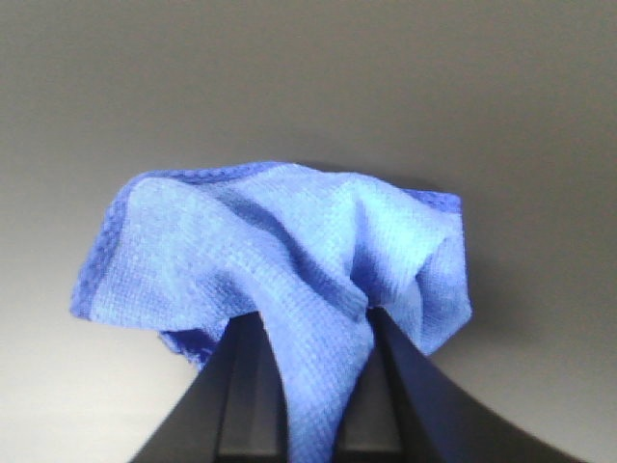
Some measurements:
What's the distance from my viewpoint to the spot at pixel 68,295 (m)? Answer: 0.168 meters
What's the distance from my viewpoint to the spot at pixel 291,373 (m)? Answer: 0.084 meters
What's the distance from my viewpoint to the spot at pixel 551,111 (m)? Answer: 0.172 meters
What's the distance from my viewpoint to the spot at pixel 159,320 (m)? Answer: 0.110 meters
What's the distance from my viewpoint to the spot at pixel 49,378 (m)? Answer: 0.163 meters
